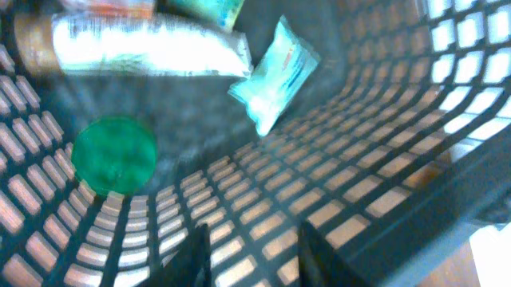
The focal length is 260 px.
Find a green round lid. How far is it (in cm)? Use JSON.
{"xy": [114, 155], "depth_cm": 23.7}
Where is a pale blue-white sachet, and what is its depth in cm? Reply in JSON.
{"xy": [275, 76], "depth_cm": 31.6}
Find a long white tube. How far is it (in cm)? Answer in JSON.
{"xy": [136, 44], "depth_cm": 24.1}
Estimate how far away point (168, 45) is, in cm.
24.5
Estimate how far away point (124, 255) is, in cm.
21.1
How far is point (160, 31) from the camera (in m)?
0.237
